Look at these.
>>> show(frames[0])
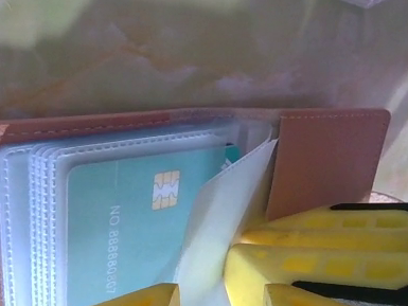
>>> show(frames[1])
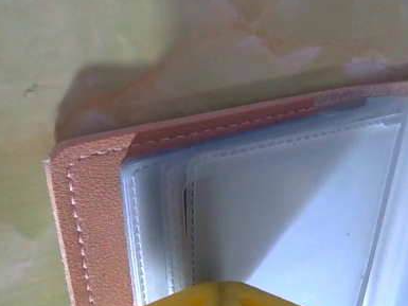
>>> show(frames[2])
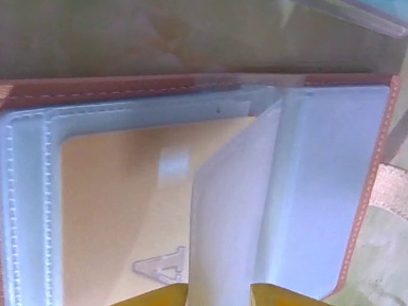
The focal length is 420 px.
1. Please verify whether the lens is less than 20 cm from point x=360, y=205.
Yes.
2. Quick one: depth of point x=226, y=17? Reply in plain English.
About 10.8 cm from the camera.
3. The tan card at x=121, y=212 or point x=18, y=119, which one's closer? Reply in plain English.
Point x=18, y=119.
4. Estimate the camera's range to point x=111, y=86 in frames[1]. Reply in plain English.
Point x=111, y=86 in frames[1] sits about 7.5 cm away.
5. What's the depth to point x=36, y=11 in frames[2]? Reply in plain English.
Point x=36, y=11 in frames[2] sits about 8.0 cm away.
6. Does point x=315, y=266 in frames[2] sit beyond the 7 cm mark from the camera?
Yes.
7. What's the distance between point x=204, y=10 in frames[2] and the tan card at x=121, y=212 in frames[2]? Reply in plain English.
Around 5.3 cm, point to point.
